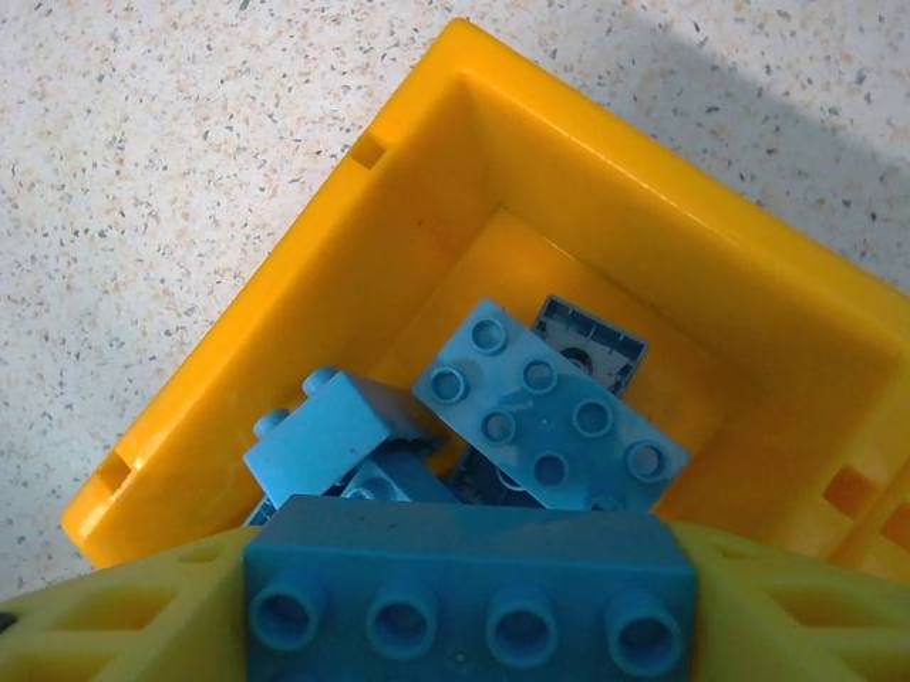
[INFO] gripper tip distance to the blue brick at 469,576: 2.3 cm.
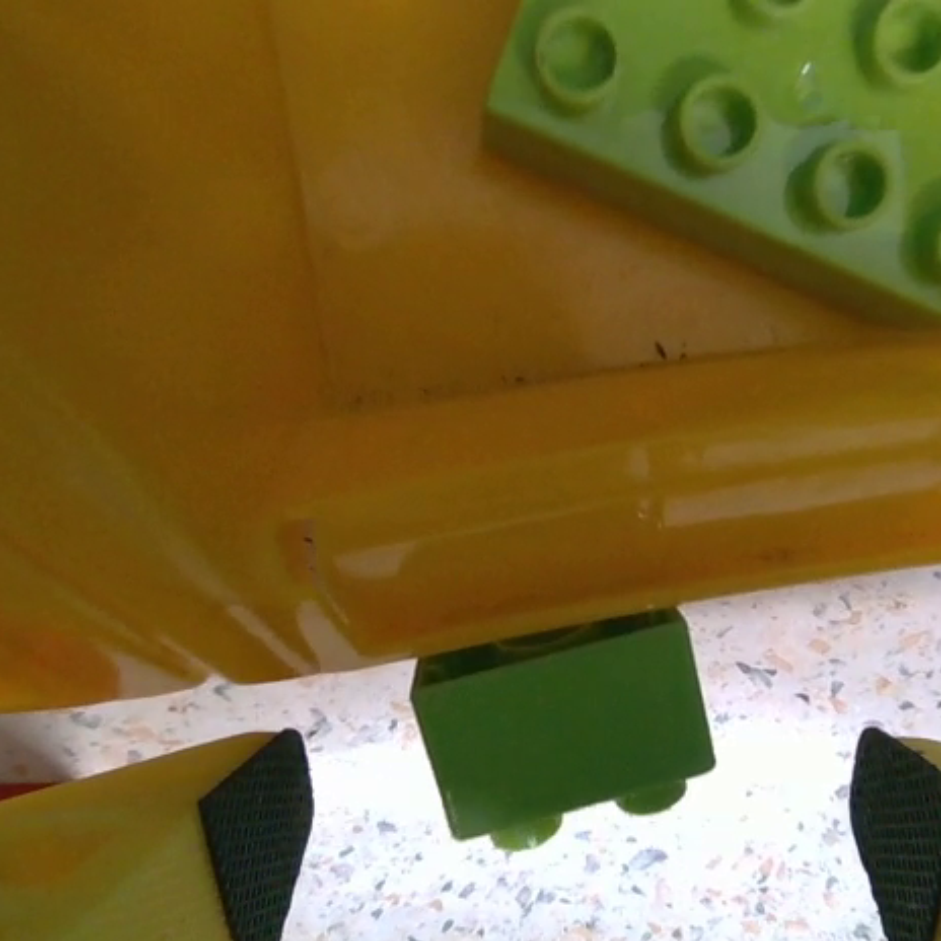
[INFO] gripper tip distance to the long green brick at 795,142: 7.6 cm.
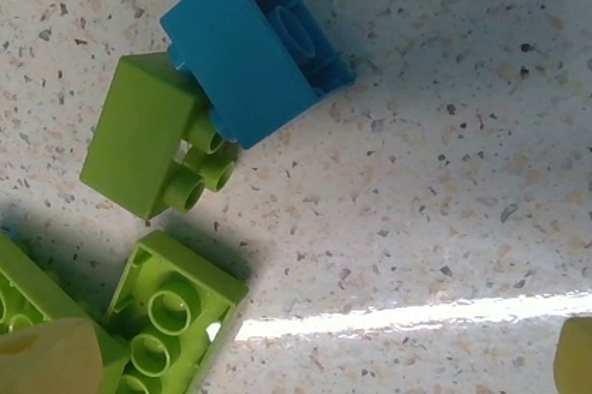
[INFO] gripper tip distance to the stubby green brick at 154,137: 5.5 cm.
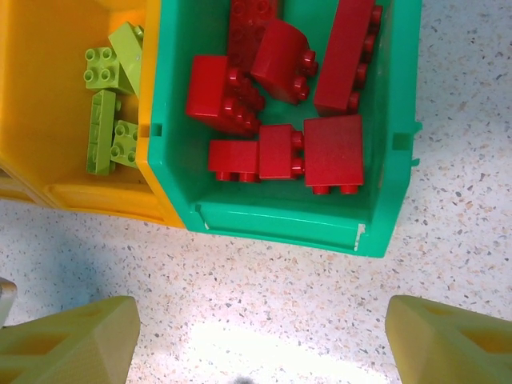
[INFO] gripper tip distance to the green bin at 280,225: 8.6 cm.
